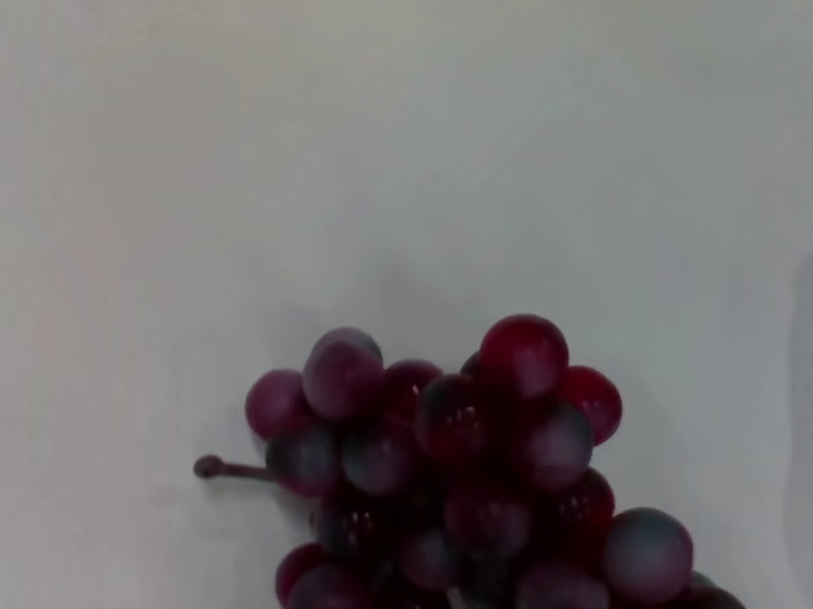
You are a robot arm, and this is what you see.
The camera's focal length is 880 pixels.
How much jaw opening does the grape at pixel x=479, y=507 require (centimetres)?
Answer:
1.8
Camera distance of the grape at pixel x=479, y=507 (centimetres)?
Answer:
18.1
